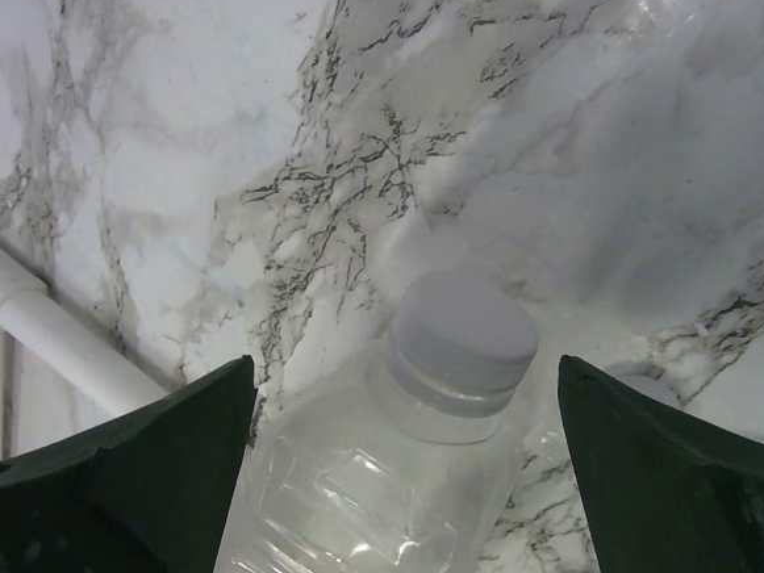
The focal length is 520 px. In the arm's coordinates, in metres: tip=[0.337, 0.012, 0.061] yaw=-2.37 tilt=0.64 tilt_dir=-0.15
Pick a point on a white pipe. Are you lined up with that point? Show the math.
White pipe: at (33, 318)
Spot straight below the gripper: (462, 312)
Gap right in the image ~ -0.223 m
Gap up in the image ~ -0.026 m
Image right, in the arm's axes = (cos(yaw), sin(yaw)) = (cos(-2.37), sin(-2.37)) = (-0.717, -0.697)
Image up, in the arm's axes = (-sin(yaw), cos(yaw)) = (0.697, -0.717)
Move = gap right * image right + gap up * image up = -0.223 * (-0.717, -0.697) + (-0.026) * (0.697, -0.717) = (0.142, 0.174) m
Goal = tip + move = (0.337, 0.012) + (0.142, 0.174) = (0.479, 0.186) m
Length of the move = sqrt(0.142**2 + 0.174**2) = 0.225 m
Lined up (within 0.02 m)? 0.225 >= 0.02, so no
